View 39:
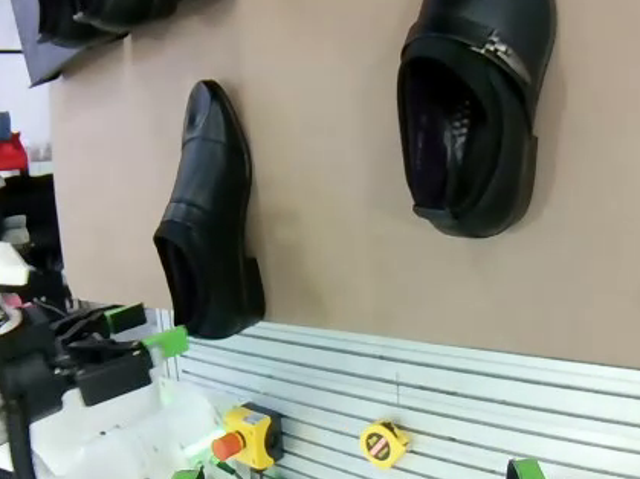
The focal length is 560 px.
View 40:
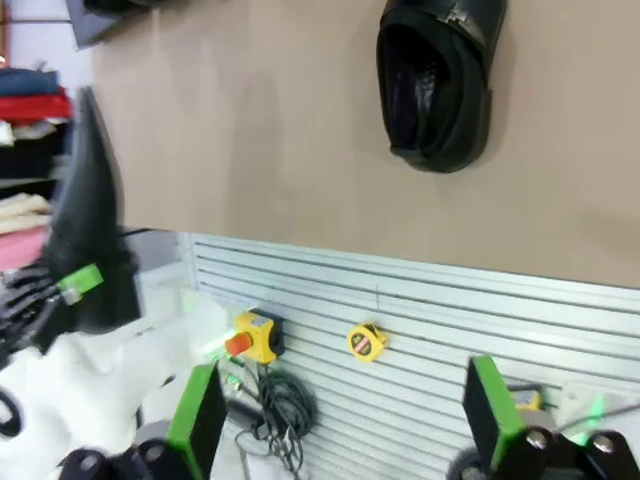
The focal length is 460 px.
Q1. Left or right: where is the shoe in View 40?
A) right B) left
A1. A

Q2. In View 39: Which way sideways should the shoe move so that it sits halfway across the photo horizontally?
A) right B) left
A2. A

